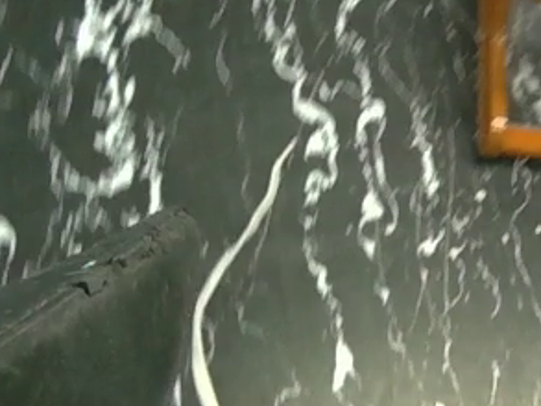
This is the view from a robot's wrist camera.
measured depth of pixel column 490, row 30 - 57.2 cm
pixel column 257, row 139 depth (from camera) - 58.7 cm
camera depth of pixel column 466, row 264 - 54.8 cm
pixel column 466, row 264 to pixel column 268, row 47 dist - 22.2 cm
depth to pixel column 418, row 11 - 62.7 cm
